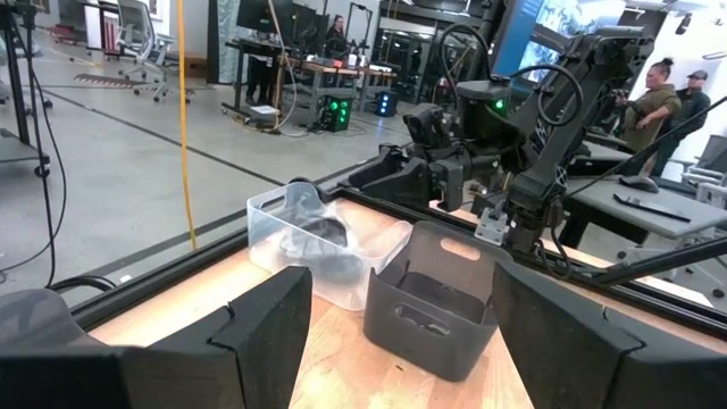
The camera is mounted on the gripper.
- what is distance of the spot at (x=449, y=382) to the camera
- 38.4 centimetres
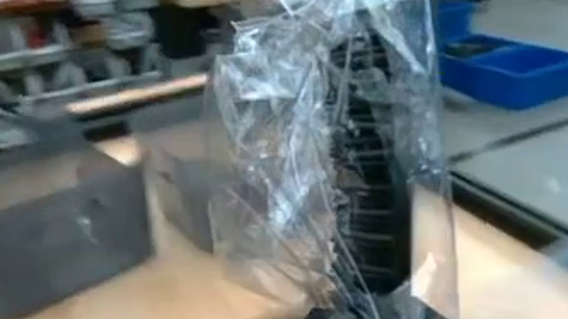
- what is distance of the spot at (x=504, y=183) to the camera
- 214.6 centimetres
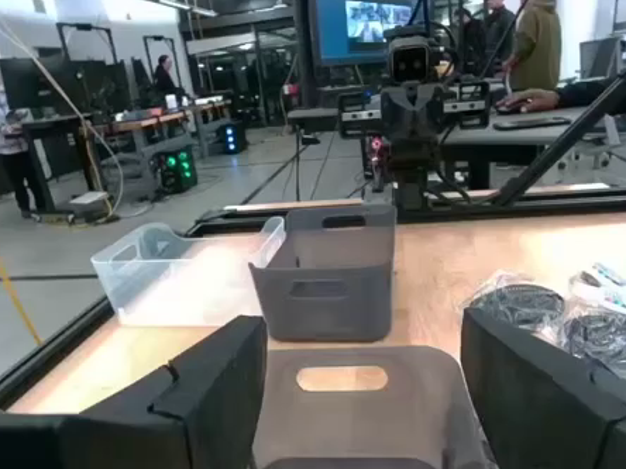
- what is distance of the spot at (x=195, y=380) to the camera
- 6.9 centimetres
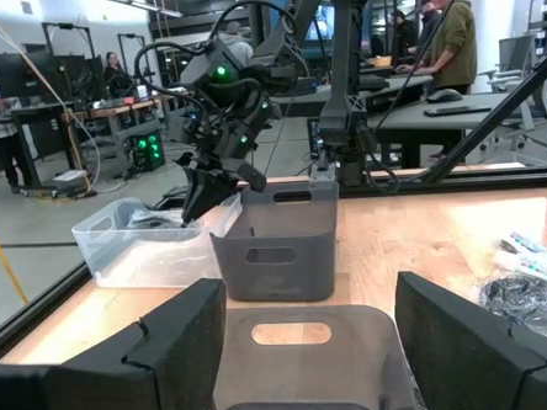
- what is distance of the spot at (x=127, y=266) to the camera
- 51.4 centimetres
